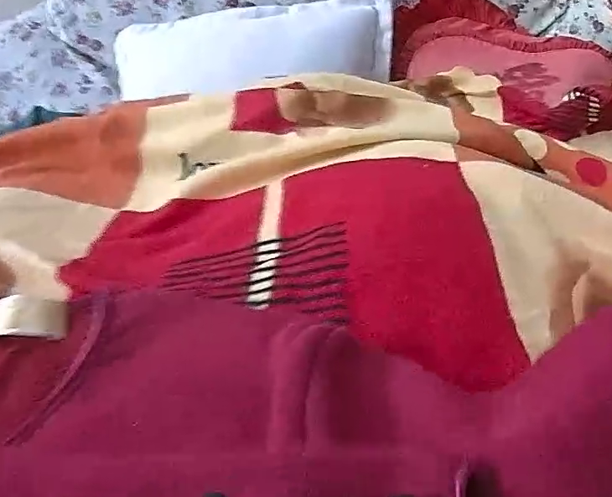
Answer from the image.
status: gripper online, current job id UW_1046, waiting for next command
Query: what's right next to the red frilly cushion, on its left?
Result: a plain white pillow is next to it on the left.
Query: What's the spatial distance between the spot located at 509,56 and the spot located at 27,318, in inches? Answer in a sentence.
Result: The 3D distance between the spot located at 509,56 and the spot located at 27,318 comes to 27.7 inches.
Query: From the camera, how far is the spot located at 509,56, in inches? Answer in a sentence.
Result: The spot located at 509,56 appears at a camera distance of 26.8 inches.
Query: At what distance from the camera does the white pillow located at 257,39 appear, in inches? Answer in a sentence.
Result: The z-distance from the camera to the white pillow located at 257,39 is 26.5 inches.
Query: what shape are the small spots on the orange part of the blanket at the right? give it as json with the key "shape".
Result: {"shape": "round"}
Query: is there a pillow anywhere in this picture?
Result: yes, there is
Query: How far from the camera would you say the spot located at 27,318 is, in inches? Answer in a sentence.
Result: The spot located at 27,318 lies at roughly 8.8 inches from the camera.
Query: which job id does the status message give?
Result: the job id is UW_1046.
